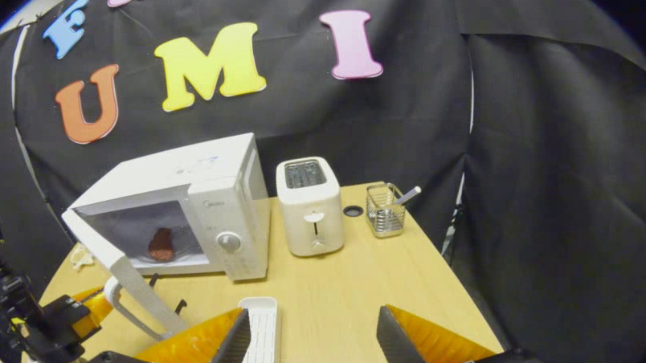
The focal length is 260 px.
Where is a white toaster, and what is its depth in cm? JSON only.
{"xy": [305, 179], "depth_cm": 57.2}
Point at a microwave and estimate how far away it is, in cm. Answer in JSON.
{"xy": [181, 199], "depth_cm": 42.1}
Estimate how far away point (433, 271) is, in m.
0.48
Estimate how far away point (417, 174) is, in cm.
91.2
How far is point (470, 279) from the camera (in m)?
0.95
